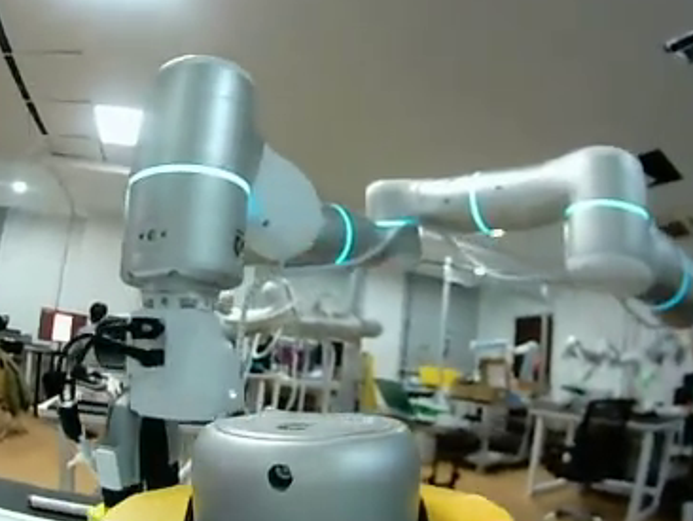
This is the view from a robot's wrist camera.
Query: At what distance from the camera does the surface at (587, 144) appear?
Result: 247.3 centimetres
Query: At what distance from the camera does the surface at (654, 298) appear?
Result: 50.3 centimetres
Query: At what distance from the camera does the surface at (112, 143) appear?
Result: 297.2 centimetres
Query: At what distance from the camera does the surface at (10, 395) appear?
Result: 226.5 centimetres
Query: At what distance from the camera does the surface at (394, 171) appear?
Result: 340.9 centimetres
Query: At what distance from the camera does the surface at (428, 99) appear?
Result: 240.3 centimetres
